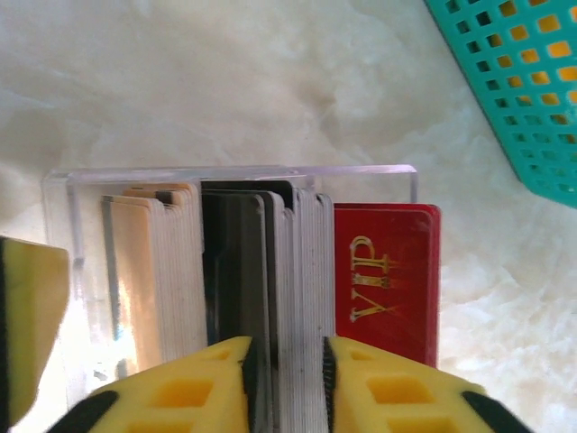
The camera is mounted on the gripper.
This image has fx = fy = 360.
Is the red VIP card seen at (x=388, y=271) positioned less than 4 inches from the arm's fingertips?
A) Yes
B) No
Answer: A
